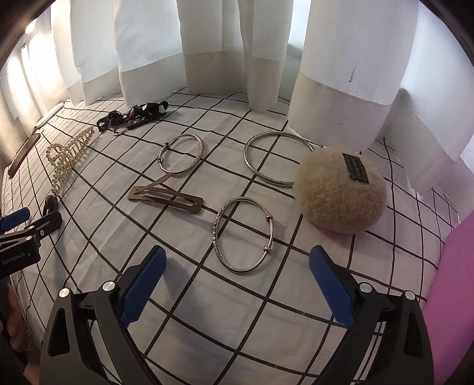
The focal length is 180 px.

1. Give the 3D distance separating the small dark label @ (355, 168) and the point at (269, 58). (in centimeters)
14.3 cm
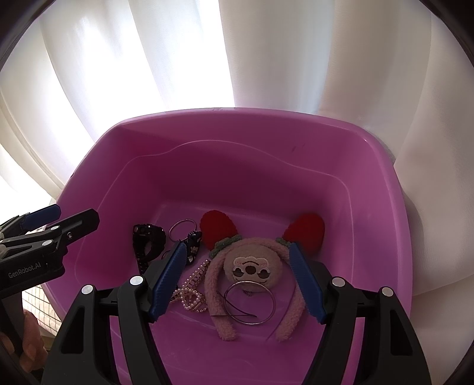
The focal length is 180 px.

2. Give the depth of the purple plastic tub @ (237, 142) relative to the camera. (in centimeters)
19.5 cm
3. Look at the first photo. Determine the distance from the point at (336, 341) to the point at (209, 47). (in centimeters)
32.2 cm
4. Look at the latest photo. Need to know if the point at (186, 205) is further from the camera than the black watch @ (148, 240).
Yes
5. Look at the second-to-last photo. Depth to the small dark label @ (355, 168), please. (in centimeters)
10.3 cm
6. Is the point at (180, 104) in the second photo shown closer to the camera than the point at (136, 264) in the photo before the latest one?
No
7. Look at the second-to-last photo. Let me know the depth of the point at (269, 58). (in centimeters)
14.6 cm
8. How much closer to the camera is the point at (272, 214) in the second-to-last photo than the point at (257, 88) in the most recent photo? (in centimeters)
4.7 cm
